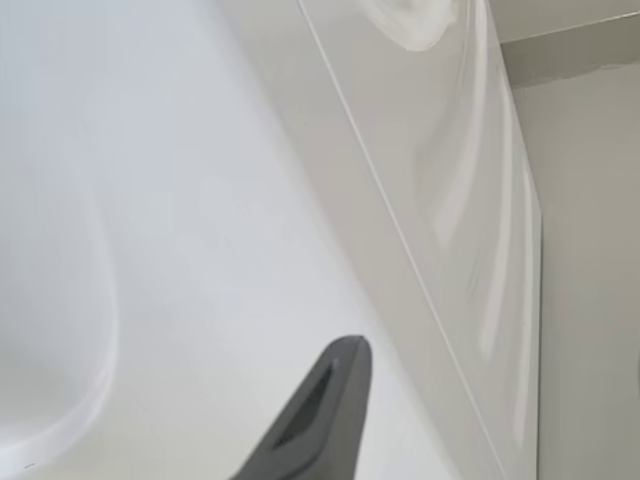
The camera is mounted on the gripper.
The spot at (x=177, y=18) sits 19.9 centimetres from the camera.
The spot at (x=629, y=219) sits 69.5 centimetres from the camera.
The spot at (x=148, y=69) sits 21.2 centimetres from the camera.
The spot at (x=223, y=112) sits 21.4 centimetres from the camera.
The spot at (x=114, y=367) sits 31.4 centimetres from the camera.
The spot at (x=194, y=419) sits 33.0 centimetres from the camera.
